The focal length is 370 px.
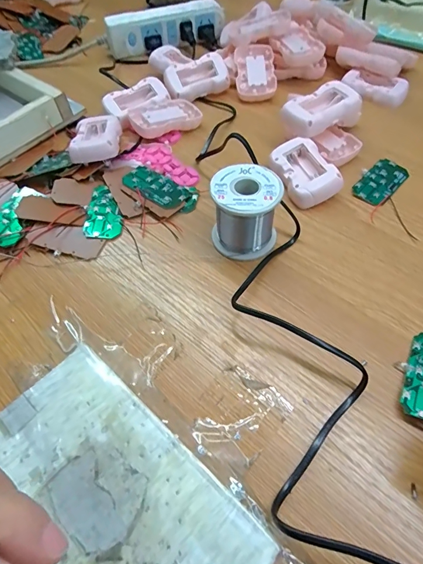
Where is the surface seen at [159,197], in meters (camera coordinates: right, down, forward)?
(-0.055, -0.090, 0.390)

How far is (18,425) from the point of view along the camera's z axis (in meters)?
0.261

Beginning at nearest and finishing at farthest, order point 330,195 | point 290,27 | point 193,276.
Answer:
point 193,276, point 330,195, point 290,27

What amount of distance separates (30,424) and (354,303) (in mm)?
272

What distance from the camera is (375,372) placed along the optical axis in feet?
0.917

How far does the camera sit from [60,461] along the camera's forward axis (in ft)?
0.812

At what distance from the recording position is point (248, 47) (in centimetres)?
52.5

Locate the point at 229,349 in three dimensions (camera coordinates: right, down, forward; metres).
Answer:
(0.014, 0.055, 0.295)

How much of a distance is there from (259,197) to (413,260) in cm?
15.9

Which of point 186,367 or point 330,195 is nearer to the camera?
point 186,367

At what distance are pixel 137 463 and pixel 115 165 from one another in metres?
0.319

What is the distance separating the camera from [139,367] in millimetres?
289

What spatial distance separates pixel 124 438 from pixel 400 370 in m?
0.210

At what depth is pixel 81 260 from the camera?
0.356 m

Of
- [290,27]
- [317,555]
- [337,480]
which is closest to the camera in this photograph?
[317,555]

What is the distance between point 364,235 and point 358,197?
5.4cm

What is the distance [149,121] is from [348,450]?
41.3 centimetres

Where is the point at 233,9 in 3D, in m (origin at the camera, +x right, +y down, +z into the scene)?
(0.047, -0.570, 0.764)

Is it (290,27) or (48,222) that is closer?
(48,222)

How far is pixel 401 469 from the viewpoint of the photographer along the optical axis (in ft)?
0.794

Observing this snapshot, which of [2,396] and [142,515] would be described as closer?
[142,515]

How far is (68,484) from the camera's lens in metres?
0.239

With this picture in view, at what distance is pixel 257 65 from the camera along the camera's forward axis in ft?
1.692
